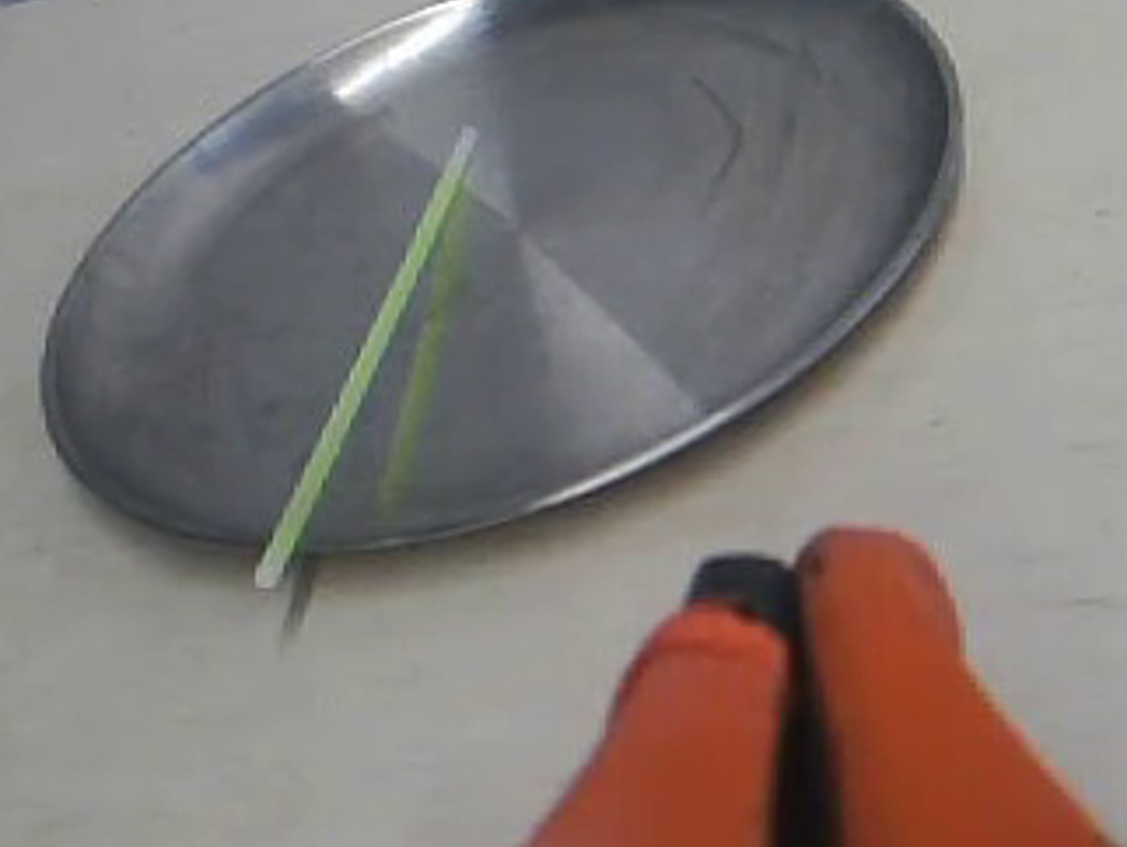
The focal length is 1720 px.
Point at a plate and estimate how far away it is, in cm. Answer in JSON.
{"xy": [722, 134], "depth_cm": 49.5}
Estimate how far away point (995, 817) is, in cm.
8.3
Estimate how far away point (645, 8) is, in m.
0.57
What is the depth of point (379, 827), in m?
0.33
